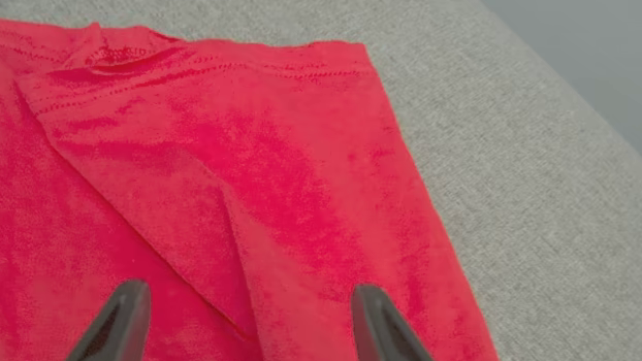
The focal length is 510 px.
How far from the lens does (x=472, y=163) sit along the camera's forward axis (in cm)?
26.6

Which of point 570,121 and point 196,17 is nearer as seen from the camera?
point 196,17

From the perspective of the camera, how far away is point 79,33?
0.229 m

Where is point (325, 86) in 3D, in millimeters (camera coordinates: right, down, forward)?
(1, -43, 246)

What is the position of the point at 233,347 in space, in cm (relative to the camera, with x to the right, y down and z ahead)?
(-3.0, 5.9, 17.1)

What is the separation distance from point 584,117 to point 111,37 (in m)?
0.262

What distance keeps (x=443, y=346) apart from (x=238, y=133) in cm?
11.8

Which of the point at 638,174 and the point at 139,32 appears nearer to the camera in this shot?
the point at 139,32

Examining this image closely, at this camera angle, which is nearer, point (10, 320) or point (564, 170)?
point (10, 320)

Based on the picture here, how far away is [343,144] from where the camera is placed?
232 millimetres

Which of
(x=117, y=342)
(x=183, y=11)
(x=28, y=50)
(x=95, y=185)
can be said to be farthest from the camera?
(x=183, y=11)

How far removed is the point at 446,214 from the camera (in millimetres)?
246

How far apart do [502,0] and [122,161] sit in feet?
1.442

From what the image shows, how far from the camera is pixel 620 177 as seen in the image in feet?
0.991

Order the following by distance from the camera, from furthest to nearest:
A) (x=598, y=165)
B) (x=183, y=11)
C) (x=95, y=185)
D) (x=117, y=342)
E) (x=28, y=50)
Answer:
(x=598, y=165)
(x=183, y=11)
(x=28, y=50)
(x=95, y=185)
(x=117, y=342)

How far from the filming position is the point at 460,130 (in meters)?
0.275

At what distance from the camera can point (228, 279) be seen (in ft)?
0.586

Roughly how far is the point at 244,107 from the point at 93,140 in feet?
0.214

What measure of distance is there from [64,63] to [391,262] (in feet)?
0.537

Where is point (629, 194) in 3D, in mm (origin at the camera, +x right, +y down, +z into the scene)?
(160, 9, 297)

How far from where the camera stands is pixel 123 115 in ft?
0.684

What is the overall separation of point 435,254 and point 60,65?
17.8 centimetres

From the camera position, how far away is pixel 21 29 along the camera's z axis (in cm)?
22.2
